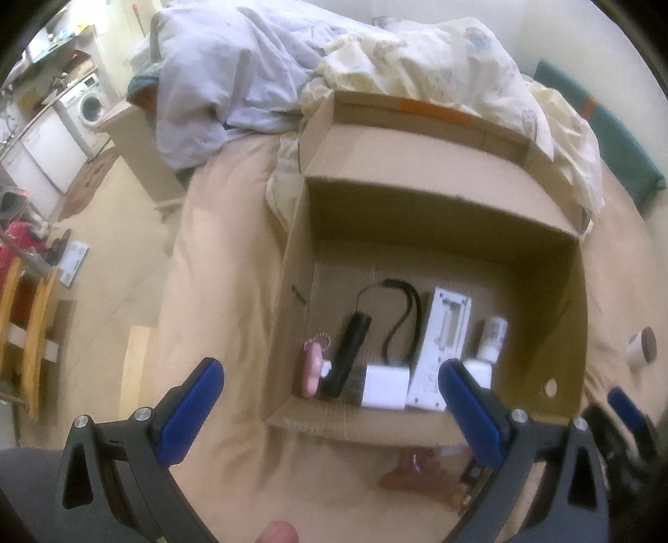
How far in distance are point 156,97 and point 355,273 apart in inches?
15.71

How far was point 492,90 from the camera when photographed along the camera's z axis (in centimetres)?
25.5

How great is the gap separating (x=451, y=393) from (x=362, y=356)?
0.161 metres

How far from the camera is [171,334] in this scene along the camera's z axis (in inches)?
10.32

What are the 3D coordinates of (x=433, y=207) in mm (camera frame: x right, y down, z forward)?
(85, -63, 195)

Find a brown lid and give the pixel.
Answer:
(641, 346)

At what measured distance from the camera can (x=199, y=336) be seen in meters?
0.261

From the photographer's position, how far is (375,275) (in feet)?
0.889

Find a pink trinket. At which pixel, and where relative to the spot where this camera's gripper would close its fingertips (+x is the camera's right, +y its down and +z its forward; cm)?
(313,369), offset (-1.6, 4.1, 8.9)

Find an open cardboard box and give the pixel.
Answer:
(292, 292)

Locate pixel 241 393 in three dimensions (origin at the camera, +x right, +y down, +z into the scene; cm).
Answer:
(-9.2, 11.1, 23.5)

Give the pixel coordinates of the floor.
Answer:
(104, 250)

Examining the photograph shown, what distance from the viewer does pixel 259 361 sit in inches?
9.80

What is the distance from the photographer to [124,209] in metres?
1.026

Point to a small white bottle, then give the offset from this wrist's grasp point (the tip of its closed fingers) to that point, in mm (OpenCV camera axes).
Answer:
(493, 334), offset (168, 18, 96)

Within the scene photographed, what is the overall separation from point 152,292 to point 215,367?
37.78 inches

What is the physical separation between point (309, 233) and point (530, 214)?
20.6cm

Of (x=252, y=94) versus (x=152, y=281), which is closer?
(x=252, y=94)

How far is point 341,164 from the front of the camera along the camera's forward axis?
201mm

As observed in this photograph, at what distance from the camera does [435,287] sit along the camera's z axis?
0.866 feet

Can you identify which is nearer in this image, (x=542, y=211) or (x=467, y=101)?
(x=542, y=211)

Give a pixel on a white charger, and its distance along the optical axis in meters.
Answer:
[384,386], 0.218 meters

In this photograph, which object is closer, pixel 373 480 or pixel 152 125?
pixel 373 480
